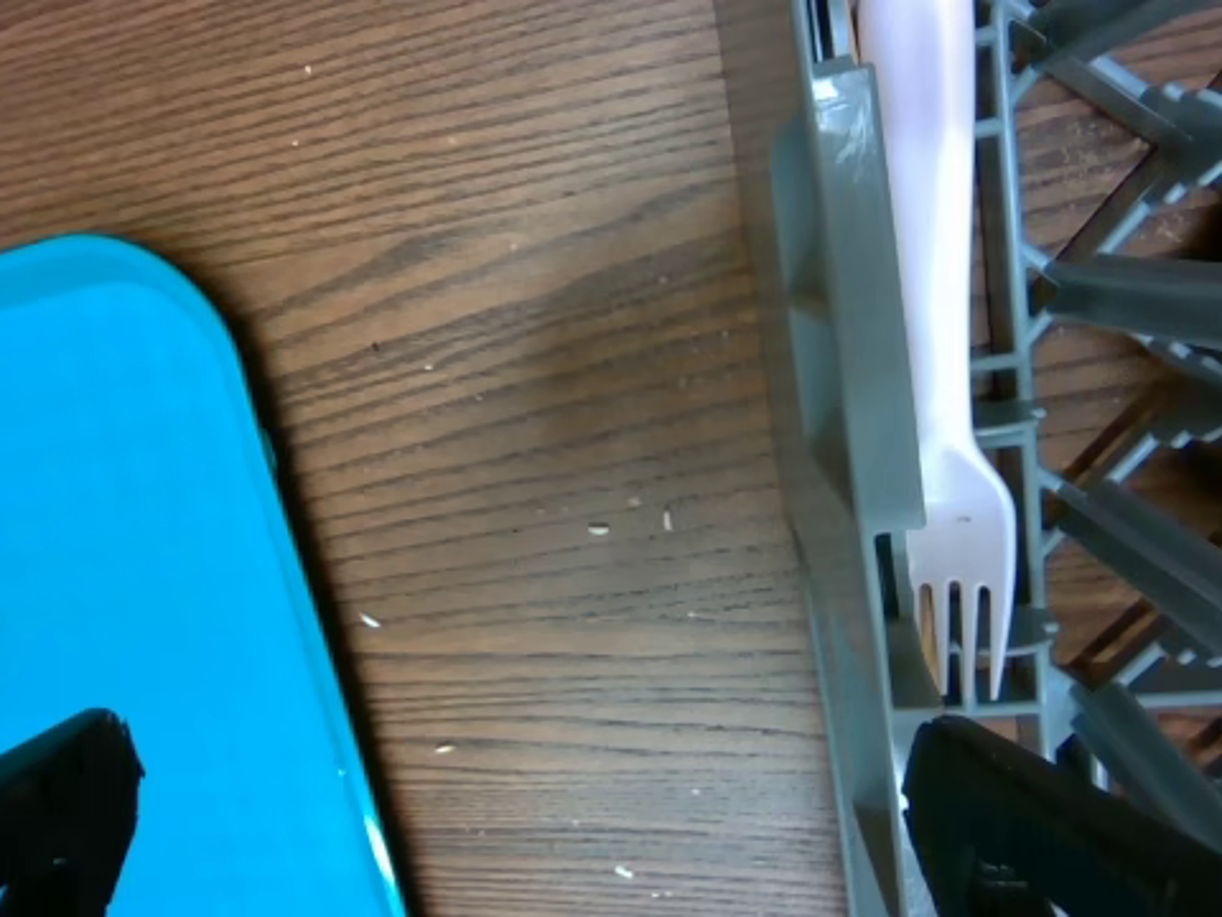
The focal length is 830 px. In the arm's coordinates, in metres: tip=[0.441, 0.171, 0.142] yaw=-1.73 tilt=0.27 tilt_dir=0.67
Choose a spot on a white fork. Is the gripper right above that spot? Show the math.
White fork: at (930, 80)
Where the gripper would land: (624, 454)
Error right in the image ≈ 0.062 m
Error up in the image ≈ 0.090 m
Image right, in the arm's axes = (cos(yaw), sin(yaw)) = (cos(-1.73), sin(-1.73)) = (-0.159, -0.987)
Image up, in the arm's axes = (-sin(yaw), cos(yaw)) = (0.987, -0.159)
Move = error right * image right + error up * image up = 0.062 * (-0.159, -0.987) + 0.090 * (0.987, -0.159) = (0.079, -0.076) m
Target = tip + move = (0.441, 0.171) + (0.079, -0.076) = (0.520, 0.095) m
Distance to move = sqrt(0.079^2 + (-0.076)^2) = 0.110 m
Lined up (within 0.02 m)? 0.110 >= 0.02, so no
